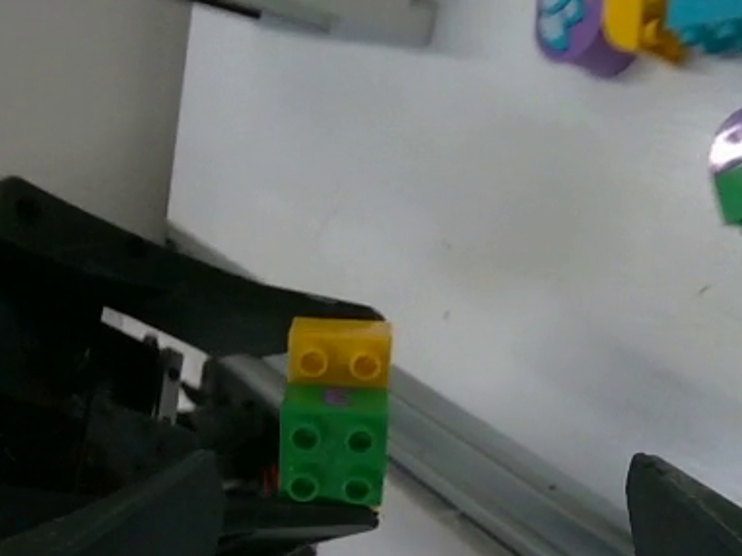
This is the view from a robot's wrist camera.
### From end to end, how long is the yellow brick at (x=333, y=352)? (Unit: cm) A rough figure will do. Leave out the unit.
3

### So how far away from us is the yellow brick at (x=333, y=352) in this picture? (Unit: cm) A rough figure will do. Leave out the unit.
23

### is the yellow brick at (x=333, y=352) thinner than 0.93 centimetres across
no

